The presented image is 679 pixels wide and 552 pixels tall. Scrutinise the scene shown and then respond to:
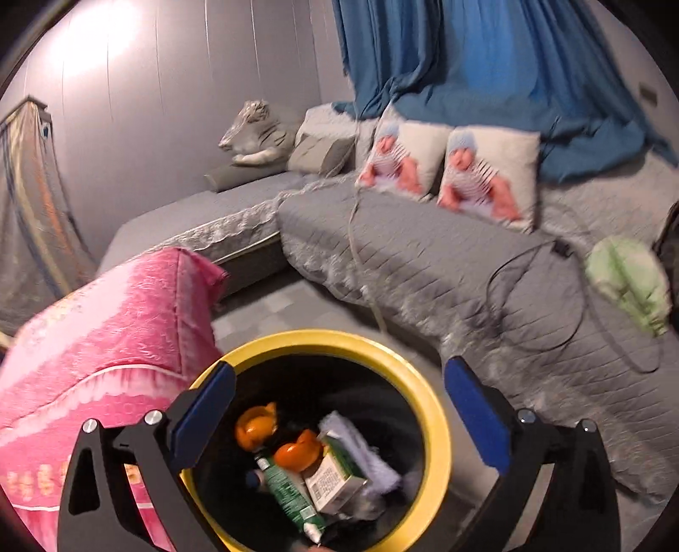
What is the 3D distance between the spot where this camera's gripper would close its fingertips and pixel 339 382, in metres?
0.20

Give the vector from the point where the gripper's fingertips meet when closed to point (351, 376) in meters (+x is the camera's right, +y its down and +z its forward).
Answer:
(0.013, 0.066, 0.166)

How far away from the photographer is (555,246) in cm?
59.5

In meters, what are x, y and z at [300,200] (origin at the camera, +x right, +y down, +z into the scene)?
(-0.168, -0.385, 1.077)

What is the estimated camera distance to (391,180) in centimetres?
102.9

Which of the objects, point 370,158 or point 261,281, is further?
point 261,281

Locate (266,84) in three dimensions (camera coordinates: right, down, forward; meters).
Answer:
(-0.596, -1.670, 1.579)

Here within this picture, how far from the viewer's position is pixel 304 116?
70.58 inches

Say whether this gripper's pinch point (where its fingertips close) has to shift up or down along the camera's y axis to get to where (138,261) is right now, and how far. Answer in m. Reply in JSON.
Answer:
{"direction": "up", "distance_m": 0.101}

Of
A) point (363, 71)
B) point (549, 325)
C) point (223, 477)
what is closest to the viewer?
point (223, 477)

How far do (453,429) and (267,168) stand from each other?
183.5cm

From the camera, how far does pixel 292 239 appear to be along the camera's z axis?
1.08 m

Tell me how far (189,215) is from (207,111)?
0.99m

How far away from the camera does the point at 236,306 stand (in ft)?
4.04

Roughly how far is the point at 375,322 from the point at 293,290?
47.3 cm

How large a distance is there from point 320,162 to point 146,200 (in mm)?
1302

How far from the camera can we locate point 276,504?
9.38 inches

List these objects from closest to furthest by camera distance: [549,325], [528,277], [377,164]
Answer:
[549,325] < [528,277] < [377,164]

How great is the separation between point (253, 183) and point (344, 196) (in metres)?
0.84

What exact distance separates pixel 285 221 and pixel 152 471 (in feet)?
3.63

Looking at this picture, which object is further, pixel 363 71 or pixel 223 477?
pixel 363 71

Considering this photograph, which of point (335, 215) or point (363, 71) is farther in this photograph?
point (363, 71)

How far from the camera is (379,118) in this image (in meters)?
1.26

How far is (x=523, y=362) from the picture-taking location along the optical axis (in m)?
0.45

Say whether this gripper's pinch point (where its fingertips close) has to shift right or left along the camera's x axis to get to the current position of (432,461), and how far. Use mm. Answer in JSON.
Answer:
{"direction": "right", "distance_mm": 74}

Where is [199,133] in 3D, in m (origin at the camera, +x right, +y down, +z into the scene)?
(-1.034, -1.152, 1.467)

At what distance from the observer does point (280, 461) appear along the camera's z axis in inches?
10.29
